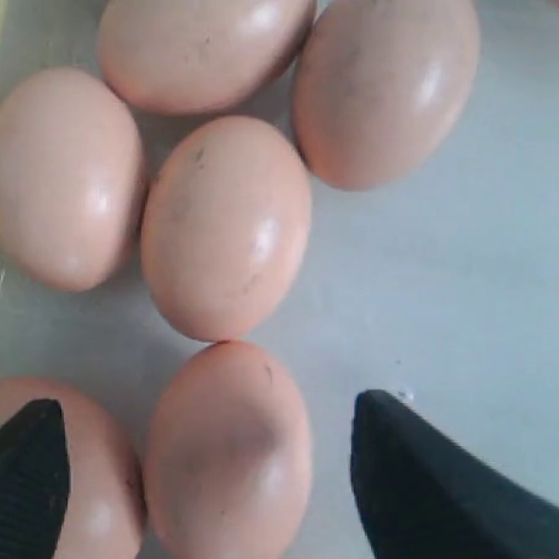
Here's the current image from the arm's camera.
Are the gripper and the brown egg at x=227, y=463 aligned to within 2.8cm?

Yes

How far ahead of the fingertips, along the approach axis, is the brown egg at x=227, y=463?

Approximately 10mm

